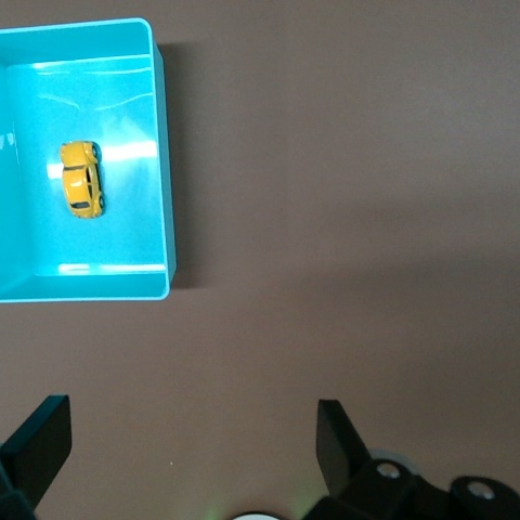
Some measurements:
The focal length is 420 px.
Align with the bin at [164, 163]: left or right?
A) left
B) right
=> A)
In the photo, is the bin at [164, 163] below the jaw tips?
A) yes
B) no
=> B)
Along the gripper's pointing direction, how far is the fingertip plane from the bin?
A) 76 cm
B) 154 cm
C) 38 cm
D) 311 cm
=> C)
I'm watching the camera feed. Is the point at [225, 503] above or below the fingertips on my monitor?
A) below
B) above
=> A)
